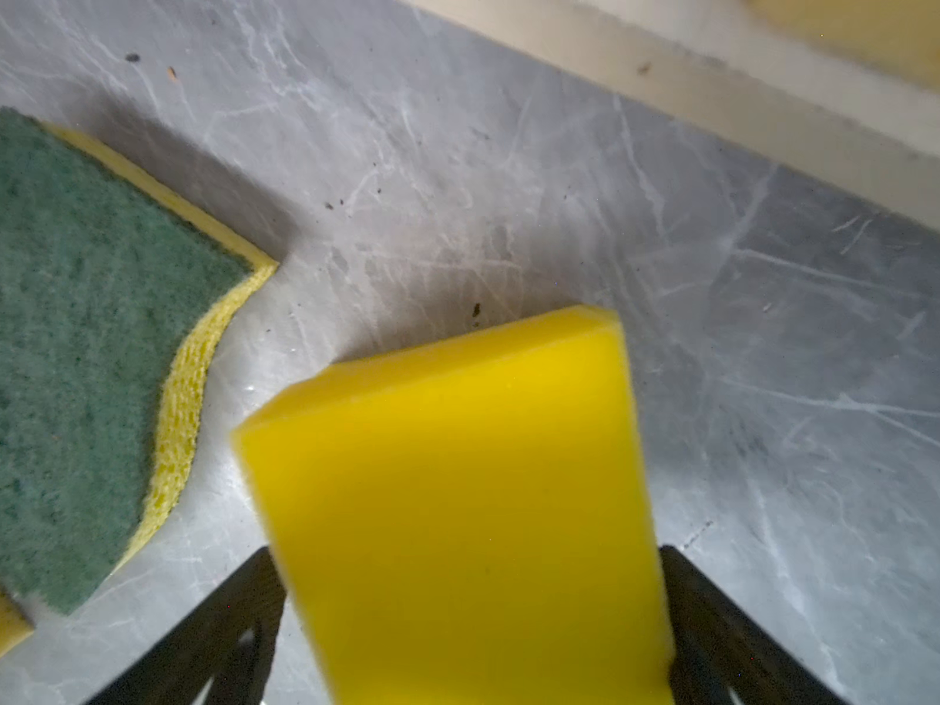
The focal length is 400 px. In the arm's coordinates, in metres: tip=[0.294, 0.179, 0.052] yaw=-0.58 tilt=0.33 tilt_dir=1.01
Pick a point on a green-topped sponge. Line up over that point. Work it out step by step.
Green-topped sponge: at (87, 282)
Going straight down, the gripper lands at: (468, 482)
Error right in the image ≈ -0.096 m
Error up in the image ≈ 0.063 m
Image right, in the arm's axes = (cos(yaw), sin(yaw)) = (cos(-0.58), sin(-0.58)) = (0.836, -0.548)
Image up, in the arm's axes = (-sin(yaw), cos(yaw)) = (0.548, 0.836)
Move = error right × image right + error up × image up = -0.096 × (0.836, -0.548) + 0.063 × (0.548, 0.836) = (-0.046, 0.105) m
Goal = tip + move = (0.294, 0.179) + (-0.046, 0.105) = (0.248, 0.284) m
Length of the move = √((-0.046)² + 0.105²) = 0.115 m
Lined up before moving (within 0.02 m)? 0.115 ≥ 0.02, so no
